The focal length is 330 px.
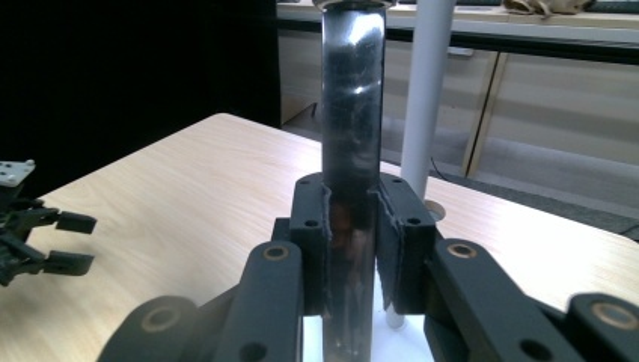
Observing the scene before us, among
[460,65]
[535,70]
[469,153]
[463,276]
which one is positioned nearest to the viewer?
[463,276]

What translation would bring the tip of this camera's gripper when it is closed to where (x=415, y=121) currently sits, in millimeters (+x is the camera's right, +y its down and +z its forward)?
(49, -42, 85)

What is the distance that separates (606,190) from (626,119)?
18.11 inches

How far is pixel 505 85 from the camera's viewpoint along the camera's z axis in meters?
1.394

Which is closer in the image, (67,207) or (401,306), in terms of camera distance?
(401,306)

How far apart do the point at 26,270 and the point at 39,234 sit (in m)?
0.205

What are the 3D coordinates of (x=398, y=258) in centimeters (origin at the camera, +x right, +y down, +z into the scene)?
(1.9, 1.8, 7.8)

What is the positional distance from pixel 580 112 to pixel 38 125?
1.924 metres

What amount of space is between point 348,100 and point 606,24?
1451 millimetres

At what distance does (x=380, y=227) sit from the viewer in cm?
9.2

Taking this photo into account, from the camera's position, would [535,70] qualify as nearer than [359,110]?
No

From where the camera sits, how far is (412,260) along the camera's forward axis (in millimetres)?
77

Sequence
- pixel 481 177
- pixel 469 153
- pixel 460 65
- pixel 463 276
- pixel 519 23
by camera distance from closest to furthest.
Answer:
1. pixel 463 276
2. pixel 519 23
3. pixel 460 65
4. pixel 469 153
5. pixel 481 177

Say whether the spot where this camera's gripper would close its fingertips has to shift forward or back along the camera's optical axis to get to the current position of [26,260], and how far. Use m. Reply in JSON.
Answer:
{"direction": "forward", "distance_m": 0.204}

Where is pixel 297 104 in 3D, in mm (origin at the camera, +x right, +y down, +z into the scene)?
(-160, -570, 2469)

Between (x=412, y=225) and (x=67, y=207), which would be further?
(x=67, y=207)

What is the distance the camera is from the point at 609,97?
4.067ft

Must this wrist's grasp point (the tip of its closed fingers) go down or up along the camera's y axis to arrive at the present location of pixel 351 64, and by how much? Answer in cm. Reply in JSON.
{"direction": "up", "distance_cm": 3.7}

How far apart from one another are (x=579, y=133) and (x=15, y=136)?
6.549 ft

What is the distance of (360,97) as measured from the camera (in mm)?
88

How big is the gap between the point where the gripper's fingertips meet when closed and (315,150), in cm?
52.7

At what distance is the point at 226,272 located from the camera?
1.317ft

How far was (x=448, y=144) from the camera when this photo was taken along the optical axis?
177.0 cm

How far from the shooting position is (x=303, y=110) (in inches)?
99.76

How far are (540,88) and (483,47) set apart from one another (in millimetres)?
517

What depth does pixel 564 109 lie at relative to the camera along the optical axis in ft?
4.383

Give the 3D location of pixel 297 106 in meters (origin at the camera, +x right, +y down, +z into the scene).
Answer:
(-0.161, -0.560, 2.474)
